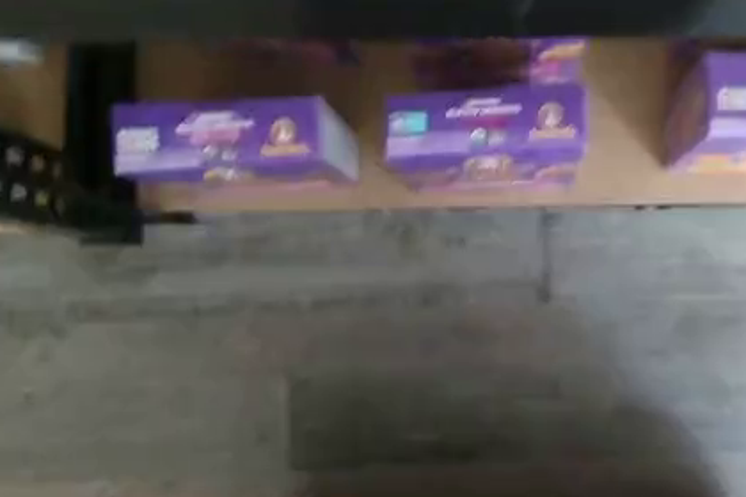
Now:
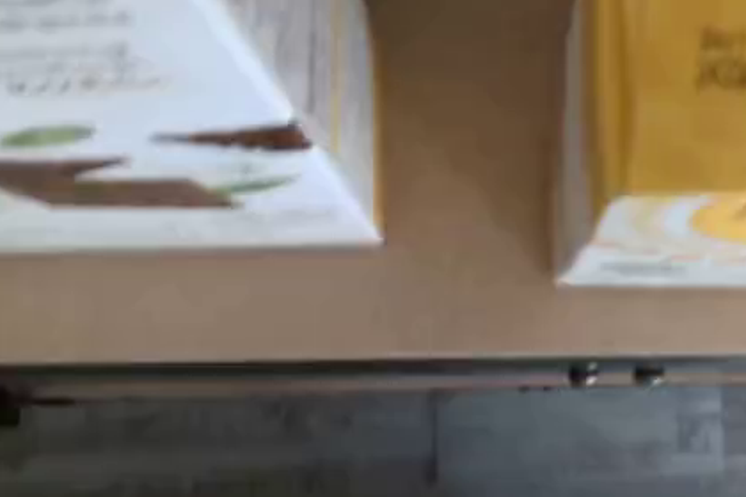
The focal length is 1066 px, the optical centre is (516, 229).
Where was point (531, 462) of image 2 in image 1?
[642, 281]
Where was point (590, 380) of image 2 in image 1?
out of view
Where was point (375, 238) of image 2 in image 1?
out of view
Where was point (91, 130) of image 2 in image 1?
out of view
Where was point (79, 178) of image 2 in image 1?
out of view
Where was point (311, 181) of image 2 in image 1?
out of view
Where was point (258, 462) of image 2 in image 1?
[374, 279]
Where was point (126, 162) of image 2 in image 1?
out of view
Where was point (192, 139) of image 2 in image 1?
out of view
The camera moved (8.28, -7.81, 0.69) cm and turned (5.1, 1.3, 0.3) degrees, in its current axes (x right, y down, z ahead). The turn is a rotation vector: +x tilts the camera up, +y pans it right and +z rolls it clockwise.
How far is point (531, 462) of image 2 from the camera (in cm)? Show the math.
Match in image 1: (642, 281)
Lens distortion: small
With the camera's turn undone = (642, 281) rotated by (-5.1, -1.3, -0.3) degrees = (619, 376)
Disparity in x = 619 - 531 = 88 px
Pixels from centre = 619 - 516 = 103 px
Depth = (focal length · move right - pixels from centre · move ahead) / disparity = (1066 · 8.28 - 103 · 0.69) / 88 = (8826.48 - 71.07) / 88 = 8755.41 / 88 = 99.5 cm
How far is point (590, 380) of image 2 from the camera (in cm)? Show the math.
Match in image 1: out of view, so can't triangulate
Depth by eye ≈ 33.0 cm
